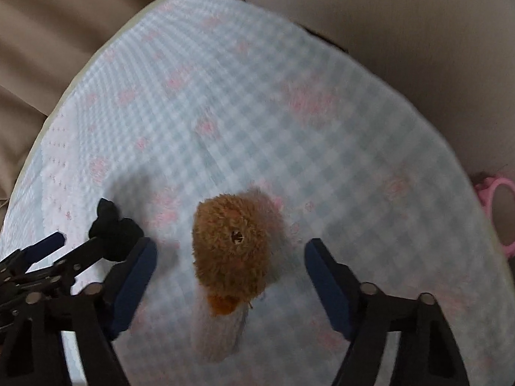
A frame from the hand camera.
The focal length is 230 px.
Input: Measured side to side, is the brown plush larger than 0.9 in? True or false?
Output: True
